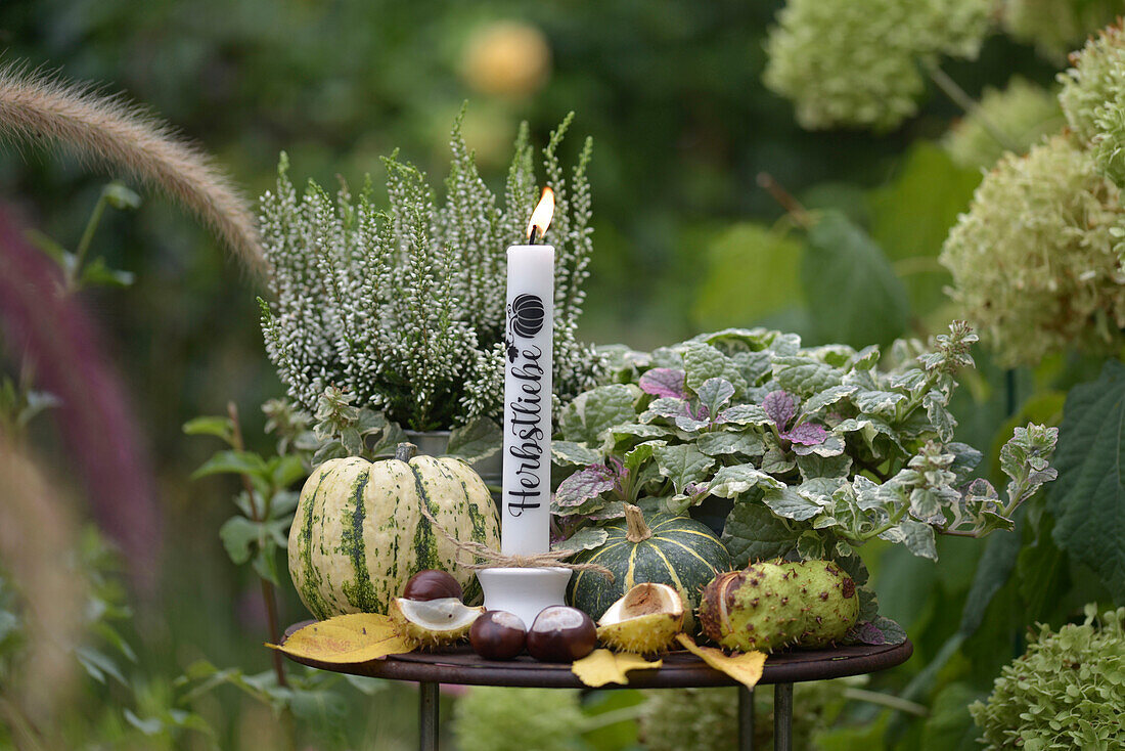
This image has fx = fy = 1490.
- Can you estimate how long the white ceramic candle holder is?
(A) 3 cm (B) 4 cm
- (B) 4 cm
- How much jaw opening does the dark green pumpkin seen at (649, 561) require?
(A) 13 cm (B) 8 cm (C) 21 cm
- (B) 8 cm
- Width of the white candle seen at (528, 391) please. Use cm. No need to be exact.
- 2 cm.
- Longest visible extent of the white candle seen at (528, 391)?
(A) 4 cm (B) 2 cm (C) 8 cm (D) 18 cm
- (D) 18 cm
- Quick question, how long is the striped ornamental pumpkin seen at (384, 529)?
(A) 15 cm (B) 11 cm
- (B) 11 cm
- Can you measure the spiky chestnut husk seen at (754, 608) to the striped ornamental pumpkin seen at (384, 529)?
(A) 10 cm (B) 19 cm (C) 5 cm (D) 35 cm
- (B) 19 cm
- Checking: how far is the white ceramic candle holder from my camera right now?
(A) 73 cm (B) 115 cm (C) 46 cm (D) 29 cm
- (A) 73 cm
